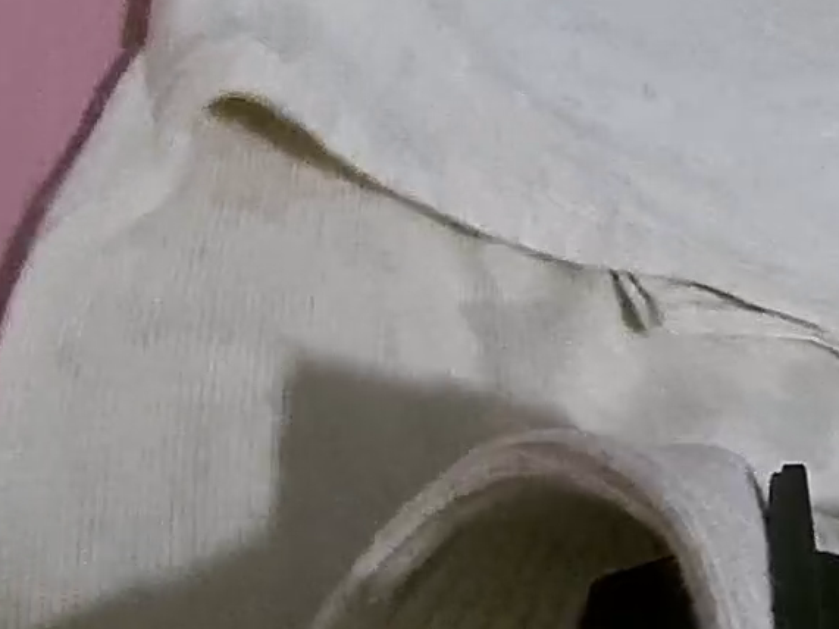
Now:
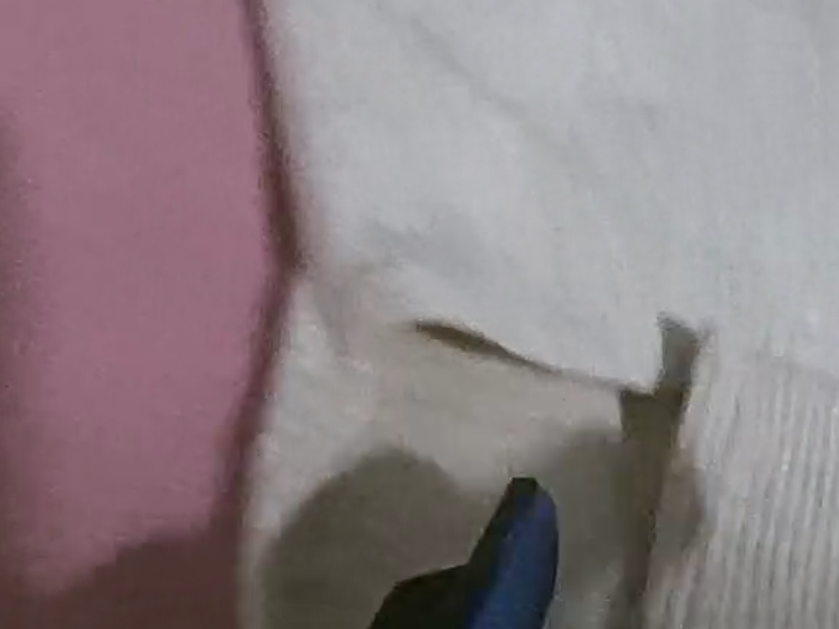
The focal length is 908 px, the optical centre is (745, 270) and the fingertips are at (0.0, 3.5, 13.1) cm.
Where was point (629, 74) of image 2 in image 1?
out of view
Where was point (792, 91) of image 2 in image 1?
[688, 6]
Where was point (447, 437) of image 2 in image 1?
[249, 234]
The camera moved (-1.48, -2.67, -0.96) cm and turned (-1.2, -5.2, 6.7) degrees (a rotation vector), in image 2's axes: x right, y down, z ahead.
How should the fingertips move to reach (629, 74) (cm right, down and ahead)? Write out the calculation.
Match in image 1: out of view, so can't triangulate
Depth ~ 20.7 cm
Right of the camera = (x - centre x) * depth / focal length = (629 - 745) * 20.7 / 908 = -2.6 cm
Down from the camera = (y - centre y) * depth / focal length = (74 - 270) * 20.7 / 908 = -4.5 cm
From the fingertips = (right, down, depth) - fingertips = (-2.6, -4.5, 20.7) - (0.0, 3.5, 13.1) = (-2.6, -8.0, 7.6) cm
Between the fingers? no
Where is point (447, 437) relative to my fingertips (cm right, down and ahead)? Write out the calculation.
Match in image 1: (249, 234)
Lens distortion: large, but it mostly cancels out here
Corrected for the turn = (249, 234) rotated by (1.2, 5.2, -6.7) degrees = (349, 268)
Disparity in y = 268 - 437 = -169 px
Pixels from centre = 268 - 270 = -2 px
Depth = (focal length * move down - pixels from centre * move ahead) / disparity = (908 * (-2.67) - (-2) * (-0.96)) / (-169) = (-2424.36 - 1.92) / (-169) = -2426.28 / (-169) = 14.4 cm
Right of the camera ~ -4.9 cm
Down from the camera ~ 2.8 cm
From the fingertips = (right, down, depth) - fingertips = (-4.9, 2.8, 14.4) - (0.0, 3.5, 13.1) = (-4.9, -0.7, 1.3) cm
Between the fingers? maybe
